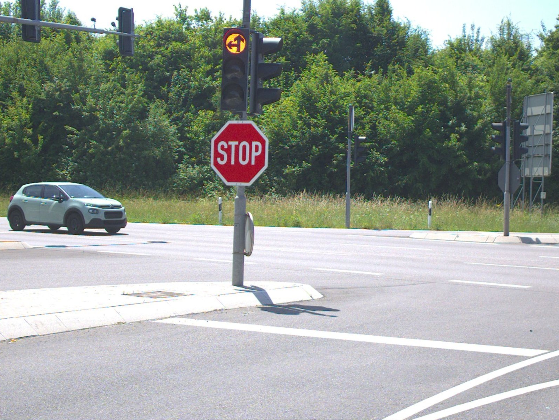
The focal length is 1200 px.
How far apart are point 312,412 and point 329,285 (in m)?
11.1

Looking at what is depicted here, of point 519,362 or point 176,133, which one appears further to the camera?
point 176,133

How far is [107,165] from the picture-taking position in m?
61.4

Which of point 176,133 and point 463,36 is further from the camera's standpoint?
point 463,36

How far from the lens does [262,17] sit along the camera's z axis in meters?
69.4

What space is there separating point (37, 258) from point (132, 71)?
4224cm

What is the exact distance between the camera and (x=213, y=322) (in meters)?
13.6

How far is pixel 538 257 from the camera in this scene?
27435 mm

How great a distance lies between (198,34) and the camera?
226 ft

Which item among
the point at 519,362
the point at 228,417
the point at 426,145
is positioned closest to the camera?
the point at 228,417

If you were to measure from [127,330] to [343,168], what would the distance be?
151 feet

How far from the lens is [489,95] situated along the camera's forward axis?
59813 millimetres

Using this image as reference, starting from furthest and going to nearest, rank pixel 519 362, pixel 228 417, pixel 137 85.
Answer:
pixel 137 85 → pixel 519 362 → pixel 228 417

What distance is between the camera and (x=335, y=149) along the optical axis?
59122mm

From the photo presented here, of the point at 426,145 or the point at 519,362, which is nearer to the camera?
the point at 519,362

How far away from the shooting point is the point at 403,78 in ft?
203

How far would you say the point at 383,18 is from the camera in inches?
2731

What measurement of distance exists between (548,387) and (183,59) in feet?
192

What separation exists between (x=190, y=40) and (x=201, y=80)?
2.58 m

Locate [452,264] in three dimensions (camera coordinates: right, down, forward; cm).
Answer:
(360, 113, 2480)

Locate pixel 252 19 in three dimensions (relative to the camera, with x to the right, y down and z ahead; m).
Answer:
(-1.61, -11.07, 70.05)

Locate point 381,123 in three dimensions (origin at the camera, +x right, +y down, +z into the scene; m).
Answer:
(5.07, -4.27, 59.46)

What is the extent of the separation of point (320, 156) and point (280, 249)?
30.2 m
